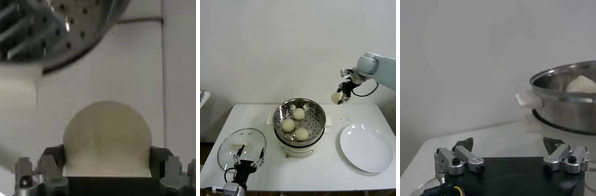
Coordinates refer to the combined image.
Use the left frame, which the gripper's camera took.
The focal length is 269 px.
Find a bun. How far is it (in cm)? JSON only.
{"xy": [108, 138], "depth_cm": 22.3}
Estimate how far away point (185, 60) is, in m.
0.56
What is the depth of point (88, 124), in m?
0.23
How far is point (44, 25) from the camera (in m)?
0.35
